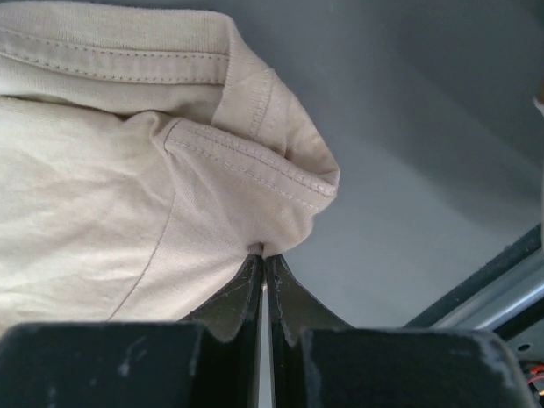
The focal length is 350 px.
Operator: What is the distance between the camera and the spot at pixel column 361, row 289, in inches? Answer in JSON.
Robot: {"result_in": 7.5}
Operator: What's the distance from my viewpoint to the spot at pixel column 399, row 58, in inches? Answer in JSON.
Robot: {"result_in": 5.1}
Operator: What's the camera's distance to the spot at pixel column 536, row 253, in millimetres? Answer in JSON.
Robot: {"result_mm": 183}
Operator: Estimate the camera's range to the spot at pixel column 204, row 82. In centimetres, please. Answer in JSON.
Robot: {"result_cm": 12.7}
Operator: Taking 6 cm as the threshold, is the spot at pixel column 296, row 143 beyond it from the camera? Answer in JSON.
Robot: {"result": true}
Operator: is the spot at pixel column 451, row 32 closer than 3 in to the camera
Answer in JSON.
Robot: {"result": false}
